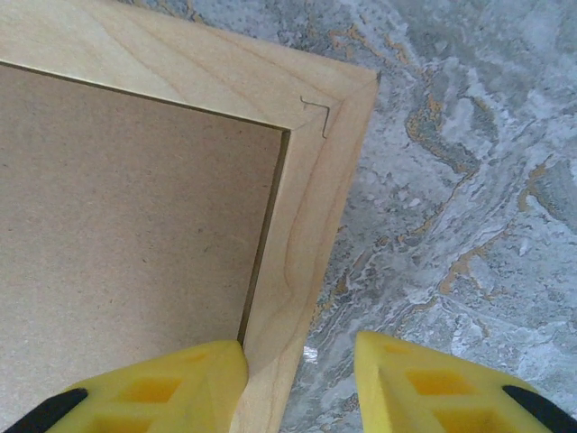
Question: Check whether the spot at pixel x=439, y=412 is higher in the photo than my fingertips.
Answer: No.

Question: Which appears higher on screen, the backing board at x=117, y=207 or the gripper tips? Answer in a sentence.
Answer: The backing board at x=117, y=207 is higher in the 2D image.

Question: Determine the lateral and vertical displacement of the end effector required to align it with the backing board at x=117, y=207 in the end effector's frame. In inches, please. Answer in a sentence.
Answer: In the tool frame, pointing the fingers straight at the backing board at x=117, y=207 calls for a shift of 1.7 inches left and 1.4 inches up.

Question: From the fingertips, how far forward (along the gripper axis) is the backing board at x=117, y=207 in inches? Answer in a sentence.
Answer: Projected onto the approach axis, the distance from the fingertips to the backing board at x=117, y=207 comes to 0.4 inches.

